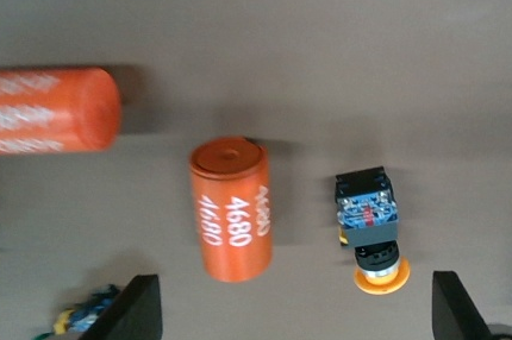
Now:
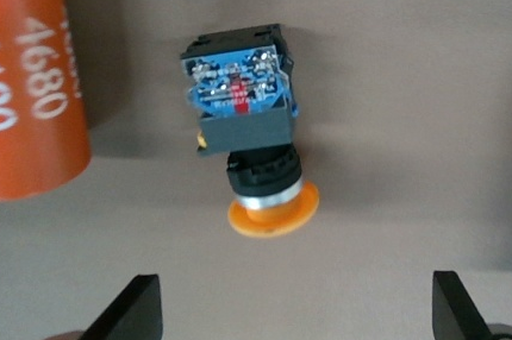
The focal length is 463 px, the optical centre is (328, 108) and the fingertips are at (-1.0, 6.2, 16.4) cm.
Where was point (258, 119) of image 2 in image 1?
[379, 228]
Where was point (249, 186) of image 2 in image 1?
[371, 264]
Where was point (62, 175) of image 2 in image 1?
[265, 264]
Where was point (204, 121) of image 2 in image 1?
[347, 231]
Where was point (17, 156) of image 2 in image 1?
[248, 257]
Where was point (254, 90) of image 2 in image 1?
[377, 213]
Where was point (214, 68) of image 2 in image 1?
[355, 202]
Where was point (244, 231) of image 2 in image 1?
[367, 290]
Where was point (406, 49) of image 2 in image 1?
[459, 175]
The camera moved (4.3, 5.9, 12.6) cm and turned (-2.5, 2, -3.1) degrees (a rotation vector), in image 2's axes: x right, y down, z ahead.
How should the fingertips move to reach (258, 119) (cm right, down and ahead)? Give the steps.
Same point in image 1: (379, 228)
Lens distortion: small
Corrected for the turn = (379, 228) rotated by (2.5, -2, 3.1) degrees = (356, 208)
Disparity in x = 356 - 258 = 98 px
Pixels from centre = 356 - 328 = 28 px
Depth = (focal length * move right - pixels from centre * move ahead) / disparity = (463 * 4.3 - 28 * 12.6) / 98 = (1990.9 - 352.8) / 98 = 1638.1 / 98 = 16.7 cm
Right of the camera = (x - centre x) * depth / focal length = (258 - 328) * 16.7 / 463 = -2.5 cm
Down from the camera = (y - centre y) * depth / focal length = (119 - 108) * 16.7 / 463 = 0.4 cm
From the fingertips = (right, down, depth) - fingertips = (-2.5, 0.4, 16.7) - (-1.0, 6.2, 16.4) = (-1.5, -5.8, 0.3) cm
Is that point where the fingertips would close? no
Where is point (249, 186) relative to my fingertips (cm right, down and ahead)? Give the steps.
Same point in image 1: (371, 264)
Lens distortion: small
Corrected for the turn = (371, 264) rotated by (2.5, -2, 3.1) degrees = (346, 243)
Disparity in x = 346 - 249 = 97 px
Pixels from centre = 346 - 328 = 18 px
Depth = (focal length * move right - pixels from centre * move ahead) / disparity = (463 * 4.3 - 18 * 12.6) / 97 = (1990.9 - 226.8) / 97 = 1764.1 / 97 = 18.2 cm
Right of the camera = (x - centre x) * depth / focal length = (249 - 328) * 18.2 / 463 = -3.1 cm
Down from the camera = (y - centre y) * depth / focal length = (186 - 108) * 18.2 / 463 = 3.1 cm
From the fingertips = (right, down, depth) - fingertips = (-3.1, 3.1, 18.2) - (-1.0, 6.2, 16.4) = (-2.1, -3.1, 1.8) cm
Is that point where the fingertips would close? no
